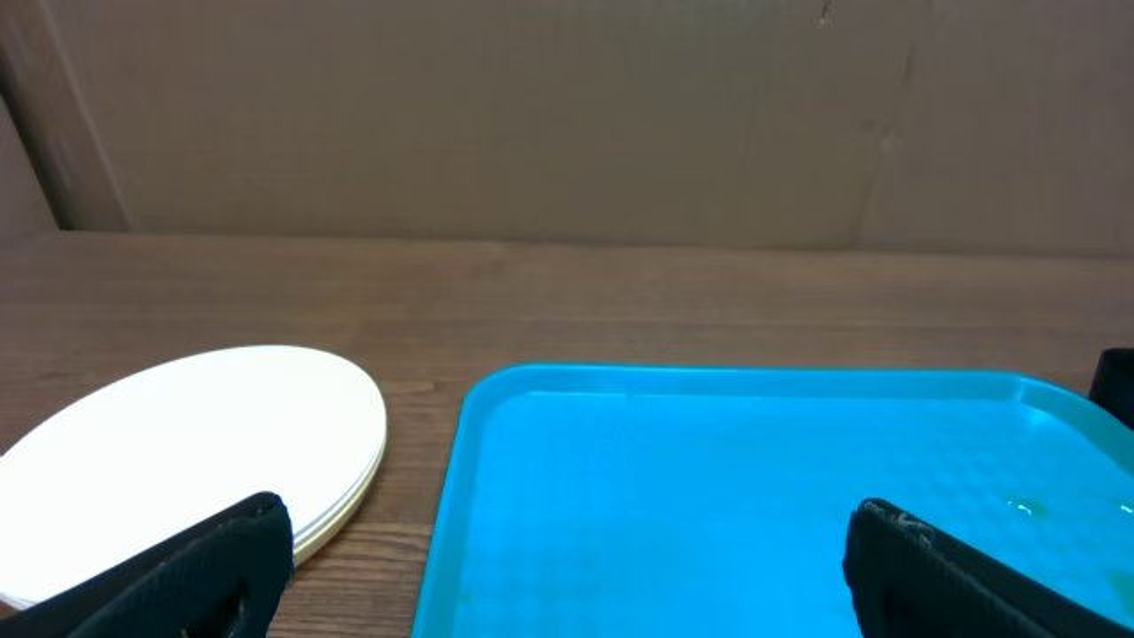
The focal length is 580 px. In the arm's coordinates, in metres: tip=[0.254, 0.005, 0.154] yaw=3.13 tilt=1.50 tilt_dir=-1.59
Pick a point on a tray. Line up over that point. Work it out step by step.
Tray: pixel (656, 486)
Where the gripper would land: below the image
Error right in the image ≈ 0.057 m
Error up in the image ≈ 0.165 m
Image right, in the arm's axes = (cos(yaw), sin(yaw)) = (cos(3.13), sin(3.13)) = (-1.000, 0.012)
Image up, in the arm's axes = (-sin(yaw), cos(yaw)) = (-0.012, -1.000)
Move = error right × image right + error up × image up = 0.057 × (-1.000, 0.012) + 0.165 × (-0.012, -1.000) = (-0.059, -0.164) m
Goal = tip + move = (0.254, 0.005) + (-0.059, -0.164) = (0.195, -0.159) m
Length of the move = √((-0.059)² + (-0.164)²) = 0.174 m
Lined up before moving (within 0.02 m)? 0.174 ≥ 0.02, so no
